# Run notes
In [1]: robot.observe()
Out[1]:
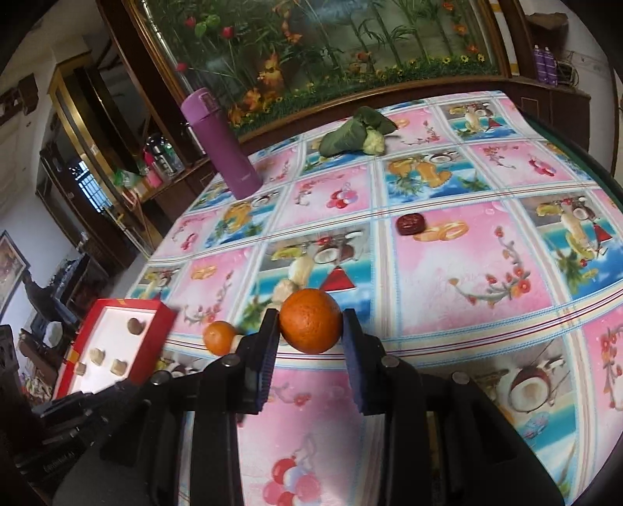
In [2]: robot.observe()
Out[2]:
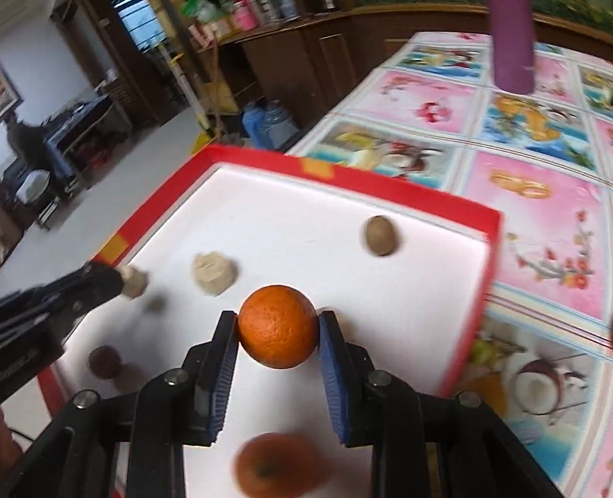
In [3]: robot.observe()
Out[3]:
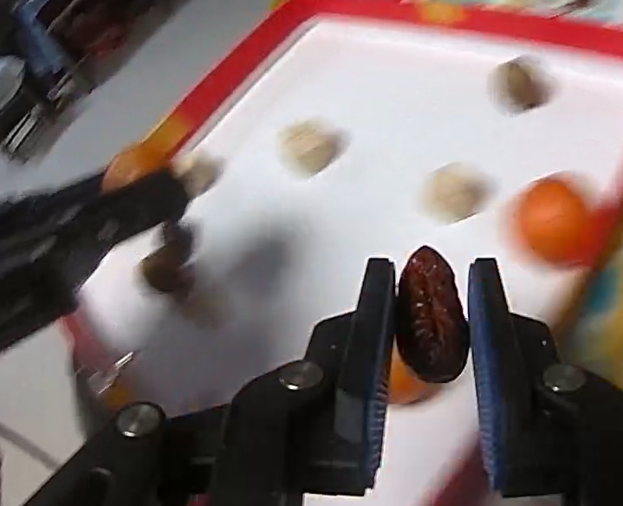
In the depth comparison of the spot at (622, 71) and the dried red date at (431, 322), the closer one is the dried red date at (431, 322).
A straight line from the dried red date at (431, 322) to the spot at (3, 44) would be 140.3 inches long.
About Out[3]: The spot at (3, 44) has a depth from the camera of 109.7 inches.
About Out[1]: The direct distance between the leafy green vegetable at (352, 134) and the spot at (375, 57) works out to 38.3 inches.
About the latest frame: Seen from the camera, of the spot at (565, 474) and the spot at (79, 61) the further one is the spot at (79, 61).
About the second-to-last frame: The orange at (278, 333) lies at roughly 4.2 inches from the camera.
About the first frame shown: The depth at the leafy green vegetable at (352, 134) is 13.8 inches.
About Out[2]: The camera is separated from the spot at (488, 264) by 5.6 inches.
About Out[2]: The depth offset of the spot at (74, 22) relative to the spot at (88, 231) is 16.5 inches.
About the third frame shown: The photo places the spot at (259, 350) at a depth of 8.9 inches.
